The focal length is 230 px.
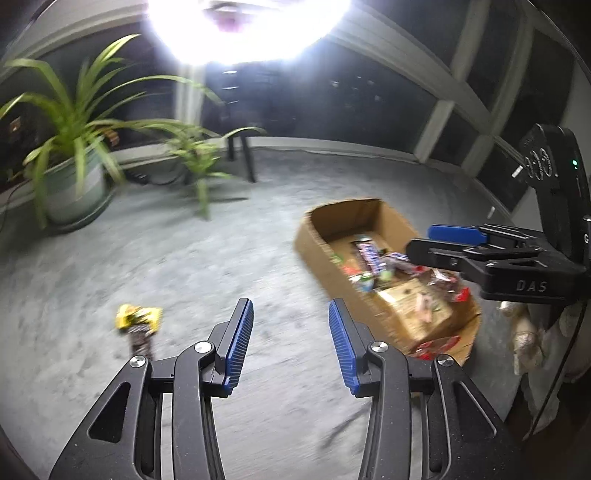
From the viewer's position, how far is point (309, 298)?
27.0 centimetres

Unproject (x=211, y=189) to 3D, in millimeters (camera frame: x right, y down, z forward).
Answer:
(-137, -95, 368)

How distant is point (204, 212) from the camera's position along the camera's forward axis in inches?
12.33

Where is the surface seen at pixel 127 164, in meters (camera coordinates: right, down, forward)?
(-0.344, -0.169, 0.366)

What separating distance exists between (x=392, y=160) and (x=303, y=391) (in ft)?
2.569

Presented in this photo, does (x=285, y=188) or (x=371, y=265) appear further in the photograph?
(x=285, y=188)

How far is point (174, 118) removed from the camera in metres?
0.367

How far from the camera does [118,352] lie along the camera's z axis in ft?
0.534

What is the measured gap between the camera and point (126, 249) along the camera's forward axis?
24.6cm

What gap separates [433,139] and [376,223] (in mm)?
694

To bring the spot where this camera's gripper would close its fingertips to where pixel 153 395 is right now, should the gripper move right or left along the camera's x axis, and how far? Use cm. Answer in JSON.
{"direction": "left", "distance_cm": 5.2}

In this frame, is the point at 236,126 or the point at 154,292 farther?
the point at 236,126

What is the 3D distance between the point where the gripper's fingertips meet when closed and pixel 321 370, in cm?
12.9

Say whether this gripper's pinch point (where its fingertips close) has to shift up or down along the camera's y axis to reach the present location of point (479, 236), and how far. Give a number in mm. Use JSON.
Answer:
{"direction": "up", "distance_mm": 43}

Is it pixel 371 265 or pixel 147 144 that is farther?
pixel 147 144

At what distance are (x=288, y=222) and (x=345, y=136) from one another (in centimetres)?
44.3

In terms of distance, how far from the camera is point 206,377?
0.066m

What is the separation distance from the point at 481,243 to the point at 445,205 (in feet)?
1.837

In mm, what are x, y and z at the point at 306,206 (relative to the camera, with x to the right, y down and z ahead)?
(26, -68, 395)

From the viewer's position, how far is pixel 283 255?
30.6 centimetres

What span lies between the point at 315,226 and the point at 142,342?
258 millimetres

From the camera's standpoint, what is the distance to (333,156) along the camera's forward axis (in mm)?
593

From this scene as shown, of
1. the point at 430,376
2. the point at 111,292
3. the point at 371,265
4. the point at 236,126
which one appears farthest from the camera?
the point at 236,126

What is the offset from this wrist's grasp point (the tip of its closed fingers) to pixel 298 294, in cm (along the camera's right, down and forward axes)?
(0.9, 2.5, 13.9)

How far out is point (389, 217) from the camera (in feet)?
1.147

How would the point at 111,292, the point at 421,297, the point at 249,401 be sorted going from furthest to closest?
the point at 421,297, the point at 111,292, the point at 249,401

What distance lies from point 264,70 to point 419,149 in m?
0.728
